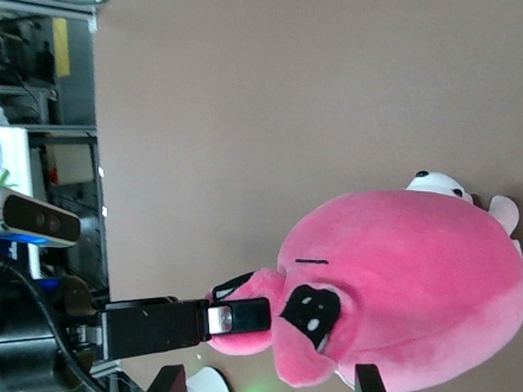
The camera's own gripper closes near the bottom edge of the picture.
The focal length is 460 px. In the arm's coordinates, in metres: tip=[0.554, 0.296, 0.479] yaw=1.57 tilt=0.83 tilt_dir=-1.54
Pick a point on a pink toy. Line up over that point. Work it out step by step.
Pink toy: pixel (405, 280)
Where the gripper would land: (476, 289)
Offset right in the picture ≈ -0.025 m
Offset up in the picture ≈ 0.008 m
Picture right, in the arm's axes = (cos(yaw), sin(yaw)) = (cos(1.57), sin(1.57)) = (0.001, 1.000)
Picture up, in the arm's axes = (-sin(yaw), cos(yaw)) = (-1.000, 0.001)
Move = offset right × picture right + offset up × picture up = -0.025 × (0.001, 1.000) + 0.008 × (-1.000, 0.001) = (-0.008, -0.025) m
Goal = tip + move = (0.554, 0.296) + (-0.008, -0.025) = (0.546, 0.271) m
Distance to move = √((-0.008)² + (-0.025)²) = 0.026 m
Lined up already (within 0.02 m)? 0.026 ≥ 0.02, so no
